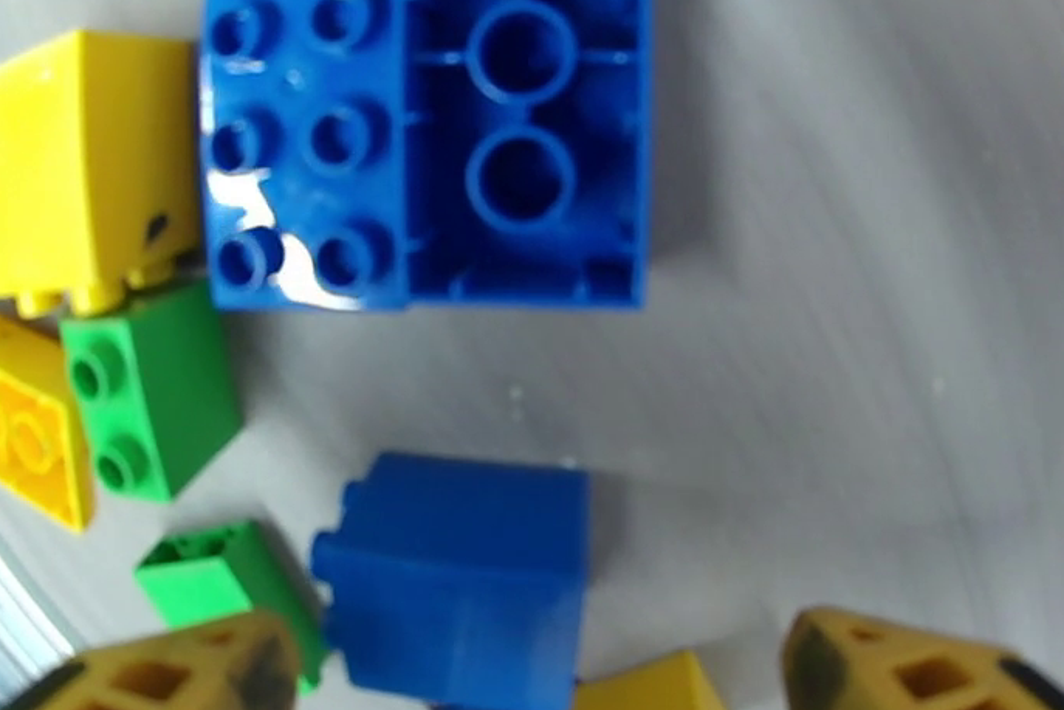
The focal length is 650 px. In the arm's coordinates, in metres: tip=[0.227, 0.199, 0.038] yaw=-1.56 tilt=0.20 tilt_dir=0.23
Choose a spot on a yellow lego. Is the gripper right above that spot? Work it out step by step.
Yellow lego: at (85, 194)
Spot straight below the gripper: (562, 654)
Offset right in the picture ≈ -0.067 m
Offset up in the picture ≈ 0.072 m
Picture right, in the arm's axes = (cos(yaw), sin(yaw)) = (cos(-1.56), sin(-1.56)) = (0.011, -1.000)
Picture up, in the arm's axes = (-sin(yaw), cos(yaw)) = (1.000, 0.011)
Move = offset right * picture right + offset up * picture up = -0.067 * (0.011, -1.000) + 0.072 * (1.000, 0.011) = (0.071, 0.068) m
Goal = tip + move = (0.227, 0.199) + (0.071, 0.068) = (0.298, 0.267) m
Distance to move = sqrt(0.071^2 + 0.068^2) = 0.098 m
Lined up (within 0.02 m)? 0.098 >= 0.02, so no
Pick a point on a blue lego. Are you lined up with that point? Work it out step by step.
Blue lego: at (451, 565)
Spot straight below the gripper: (562, 654)
Offset right in the picture ≈ -0.016 m
Offset up in the picture ≈ 0.017 m
Picture right, in the arm's axes = (cos(yaw), sin(yaw)) = (cos(-1.56), sin(-1.56)) = (0.011, -1.000)
Picture up, in the arm's axes = (-sin(yaw), cos(yaw)) = (1.000, 0.011)
Move = offset right * picture right + offset up * picture up = -0.016 * (0.011, -1.000) + 0.017 * (1.000, 0.011) = (0.017, 0.016) m
Goal = tip + move = (0.227, 0.199) + (0.017, 0.016) = (0.244, 0.215) m
Distance to move = sqrt(0.017^2 + 0.016^2) = 0.023 m
Lined up (within 0.02 m)? 0.023 >= 0.02, so no
